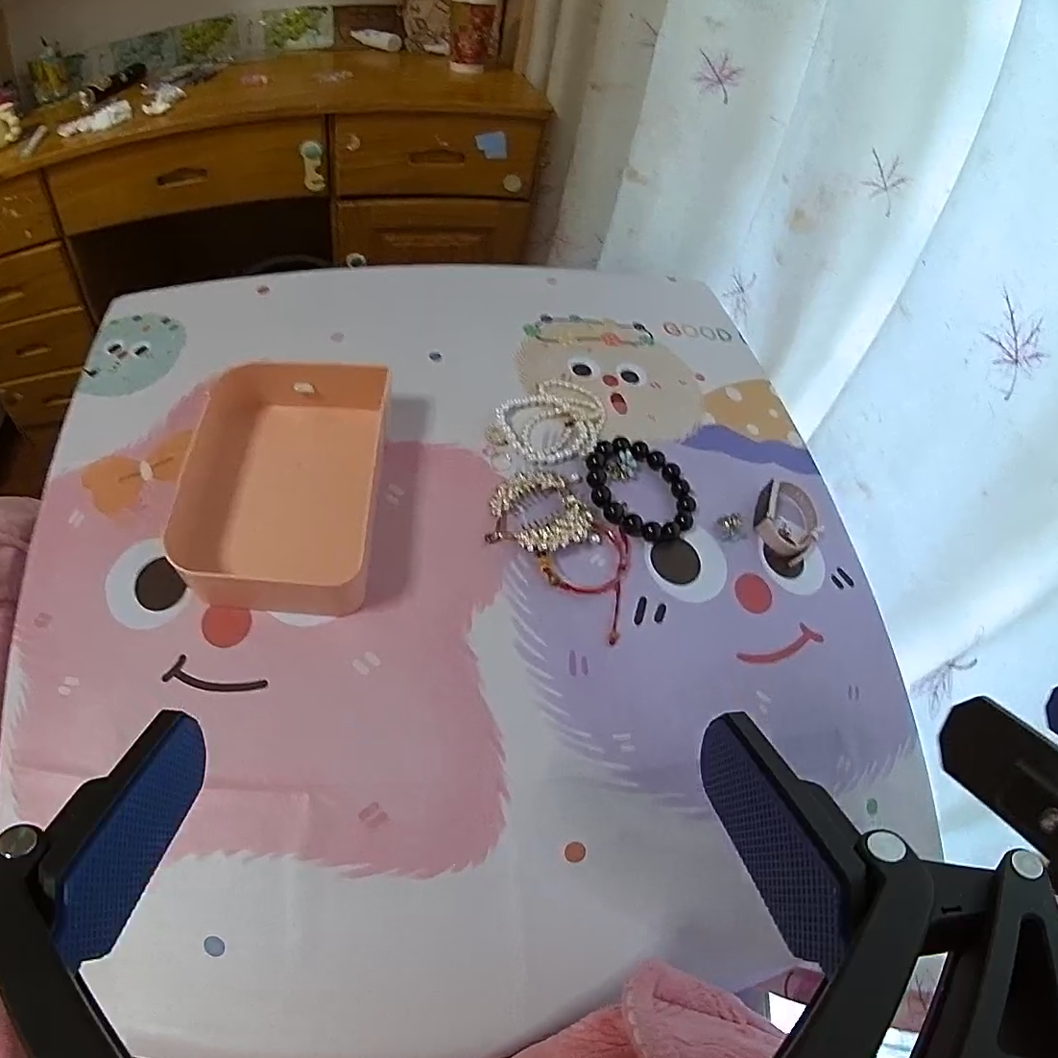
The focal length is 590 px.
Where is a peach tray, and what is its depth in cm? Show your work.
Pixel: (270, 520)
Edge pixels: (181, 472), (376, 495)
Apparent span = √((376 - 181)² + (495 - 472)²) = 196 px
Actual span ≈ 13.6 cm
Depth = focal length · actual span / apparent span = 590 · 13.6 / 196 = 40.9 cm
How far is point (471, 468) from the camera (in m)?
0.431
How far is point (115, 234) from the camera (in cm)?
90.9
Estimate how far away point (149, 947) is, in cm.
25.2
